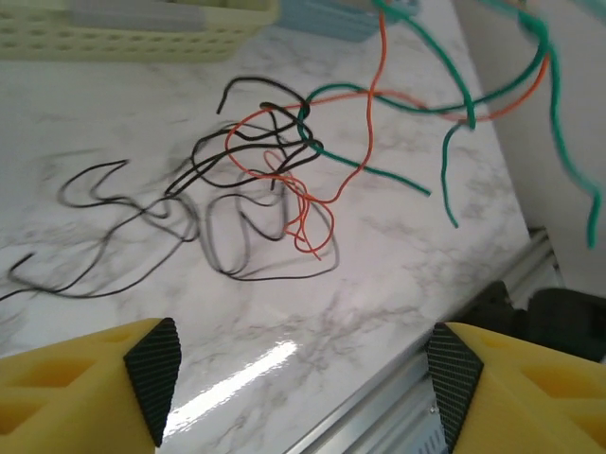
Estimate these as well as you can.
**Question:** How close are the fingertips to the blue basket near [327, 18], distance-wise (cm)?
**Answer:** About 37.8 centimetres from the blue basket near [327, 18].

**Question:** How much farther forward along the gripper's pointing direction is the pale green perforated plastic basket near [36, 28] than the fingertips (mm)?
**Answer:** Estimated 176 millimetres.

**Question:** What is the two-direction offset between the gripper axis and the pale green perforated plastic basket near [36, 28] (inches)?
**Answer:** The gripper should go 6.4 inches to the left and 2.7 inches up.

